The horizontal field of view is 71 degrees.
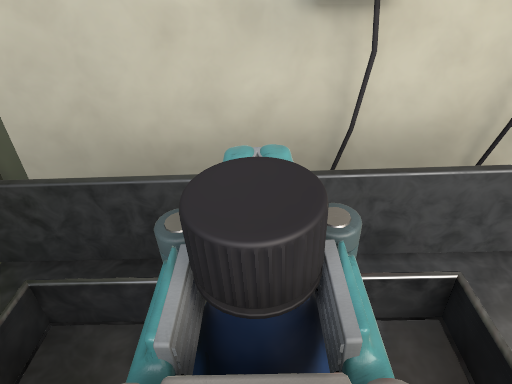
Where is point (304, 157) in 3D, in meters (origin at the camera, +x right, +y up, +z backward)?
(0.209, 0.149, -1.537)

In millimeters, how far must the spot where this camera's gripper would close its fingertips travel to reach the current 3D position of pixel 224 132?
1371

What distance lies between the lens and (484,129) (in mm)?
1454

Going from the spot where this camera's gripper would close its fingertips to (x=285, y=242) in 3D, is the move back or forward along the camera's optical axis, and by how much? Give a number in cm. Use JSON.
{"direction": "back", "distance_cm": 6.7}

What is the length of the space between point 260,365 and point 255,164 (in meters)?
0.052

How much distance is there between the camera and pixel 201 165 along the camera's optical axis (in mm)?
1567

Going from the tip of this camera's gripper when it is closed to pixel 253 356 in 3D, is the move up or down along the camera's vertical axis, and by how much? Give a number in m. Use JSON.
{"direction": "down", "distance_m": 0.044}

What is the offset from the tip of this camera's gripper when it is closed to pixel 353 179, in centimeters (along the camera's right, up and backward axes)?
(22.1, 2.7, -67.7)

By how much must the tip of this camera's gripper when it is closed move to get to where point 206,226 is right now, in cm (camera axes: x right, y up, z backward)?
(-1.1, -0.8, 6.4)

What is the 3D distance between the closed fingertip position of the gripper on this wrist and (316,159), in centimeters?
143.6

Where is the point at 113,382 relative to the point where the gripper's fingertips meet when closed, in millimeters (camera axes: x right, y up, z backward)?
(-269, -360, -535)

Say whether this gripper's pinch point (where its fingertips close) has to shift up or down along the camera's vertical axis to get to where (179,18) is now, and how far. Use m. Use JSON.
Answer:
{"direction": "up", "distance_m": 0.604}

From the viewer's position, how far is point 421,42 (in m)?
1.276

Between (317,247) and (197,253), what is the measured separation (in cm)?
2.6

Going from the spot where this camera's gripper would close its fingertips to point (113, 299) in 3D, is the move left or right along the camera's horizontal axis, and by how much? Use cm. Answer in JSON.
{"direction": "left", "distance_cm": 30.2}

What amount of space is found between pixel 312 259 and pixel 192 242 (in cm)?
2.7

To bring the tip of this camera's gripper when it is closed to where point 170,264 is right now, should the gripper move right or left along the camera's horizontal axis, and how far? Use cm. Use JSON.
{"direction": "left", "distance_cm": 2.3}

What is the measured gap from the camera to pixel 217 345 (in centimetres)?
9.7

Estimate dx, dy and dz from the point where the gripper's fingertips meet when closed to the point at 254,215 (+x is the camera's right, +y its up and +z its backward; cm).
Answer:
(-0.1, -0.6, 6.2)

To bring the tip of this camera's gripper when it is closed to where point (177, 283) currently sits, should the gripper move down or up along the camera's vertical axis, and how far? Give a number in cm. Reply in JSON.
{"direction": "down", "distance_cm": 2.4}
